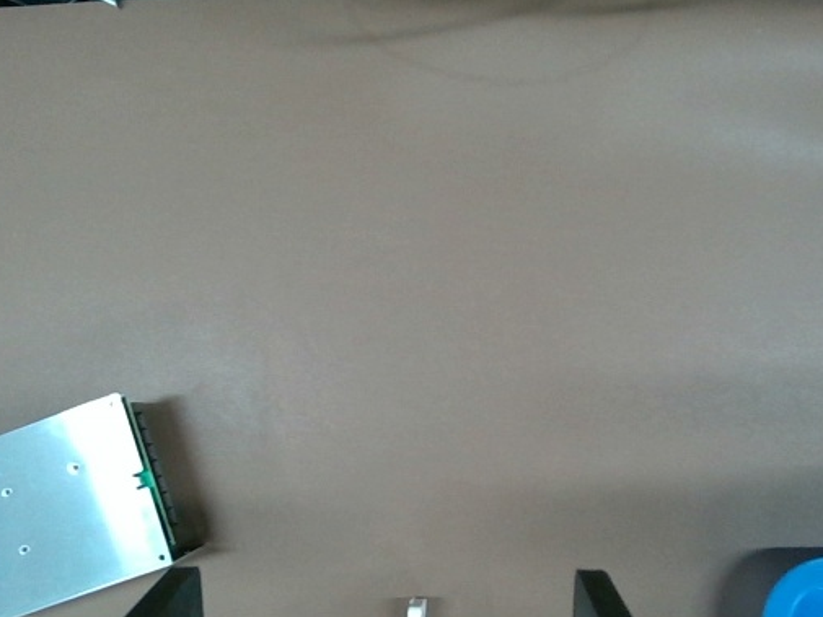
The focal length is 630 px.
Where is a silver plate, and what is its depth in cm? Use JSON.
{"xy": [39, 513], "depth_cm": 34.4}
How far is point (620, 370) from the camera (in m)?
0.36
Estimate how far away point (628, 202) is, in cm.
36.4
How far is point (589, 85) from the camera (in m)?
0.37
